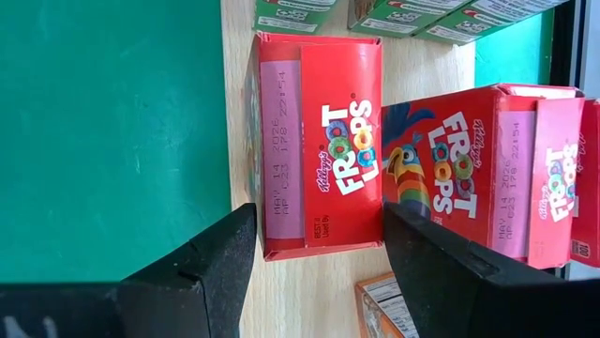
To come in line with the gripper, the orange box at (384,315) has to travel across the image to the left.
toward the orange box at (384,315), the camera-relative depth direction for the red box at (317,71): farther
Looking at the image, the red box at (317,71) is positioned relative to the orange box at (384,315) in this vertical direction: up.
